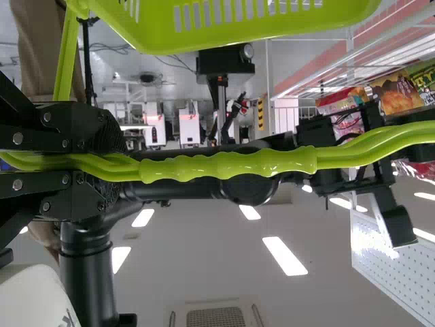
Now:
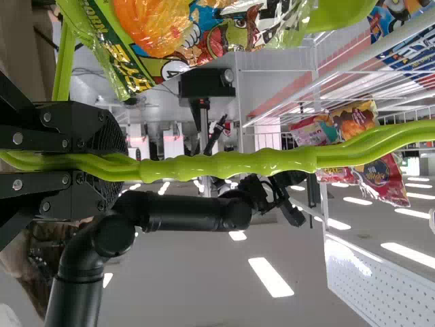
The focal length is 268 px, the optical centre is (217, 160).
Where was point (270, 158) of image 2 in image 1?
moved
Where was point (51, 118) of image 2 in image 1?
on the gripper
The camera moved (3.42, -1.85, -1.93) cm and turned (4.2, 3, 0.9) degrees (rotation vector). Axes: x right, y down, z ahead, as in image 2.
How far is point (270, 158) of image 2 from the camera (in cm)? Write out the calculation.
Match in image 1: it moved, so can't triangulate
Depth by eye: about 14.5 cm
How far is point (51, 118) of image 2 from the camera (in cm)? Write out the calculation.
Match in image 1: it moves with the camera, so can't triangulate
Depth by eye: about 13.3 cm
